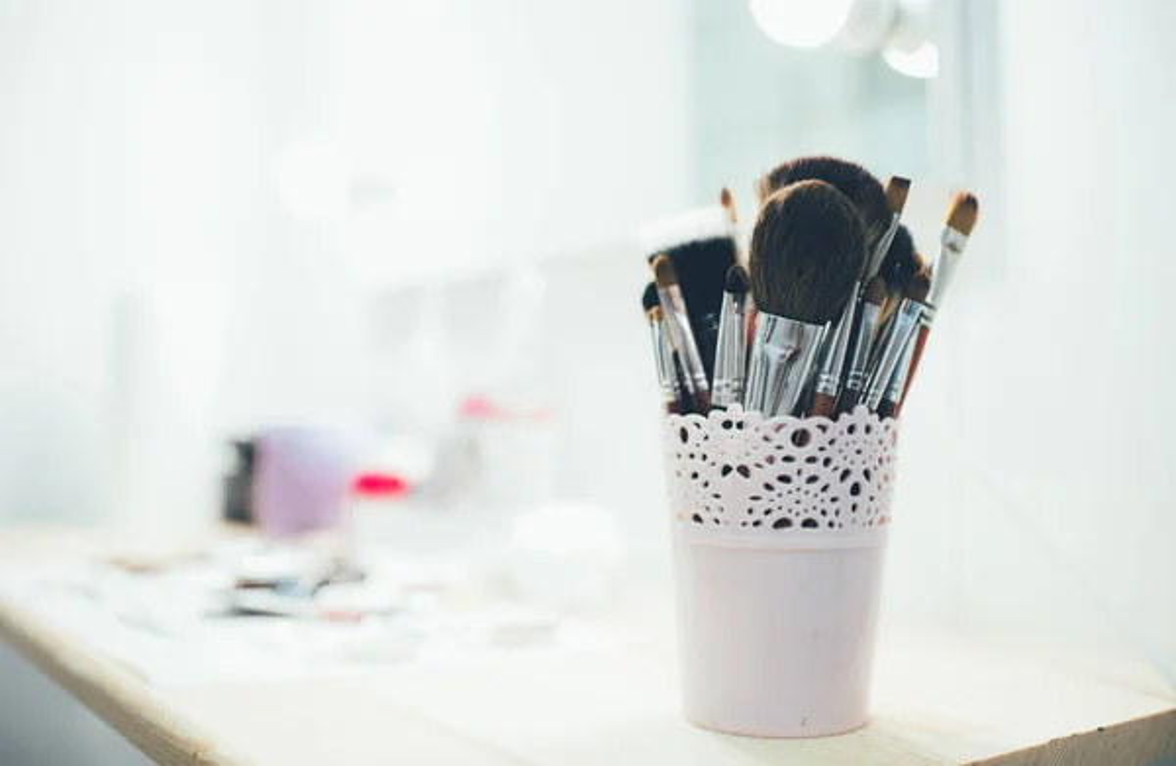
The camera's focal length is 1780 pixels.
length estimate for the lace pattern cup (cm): 11.8
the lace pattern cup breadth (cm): 7.5
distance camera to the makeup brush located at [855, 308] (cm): 67.3
